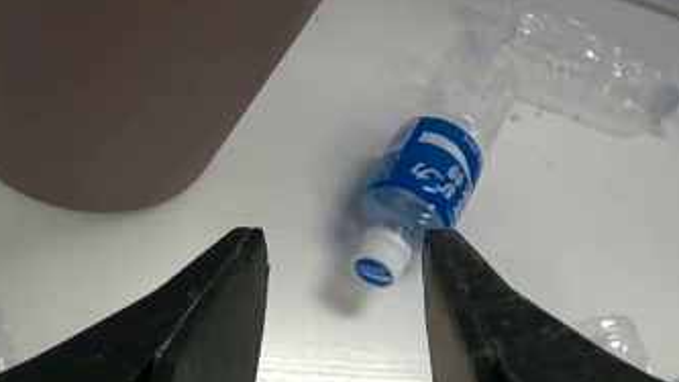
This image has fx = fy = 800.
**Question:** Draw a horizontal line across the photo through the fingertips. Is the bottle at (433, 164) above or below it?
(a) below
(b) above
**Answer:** b

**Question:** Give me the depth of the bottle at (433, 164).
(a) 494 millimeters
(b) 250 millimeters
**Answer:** a

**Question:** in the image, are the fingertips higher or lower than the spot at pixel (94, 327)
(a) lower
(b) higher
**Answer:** b

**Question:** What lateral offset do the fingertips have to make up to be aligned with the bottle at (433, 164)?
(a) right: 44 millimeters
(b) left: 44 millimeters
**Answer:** a

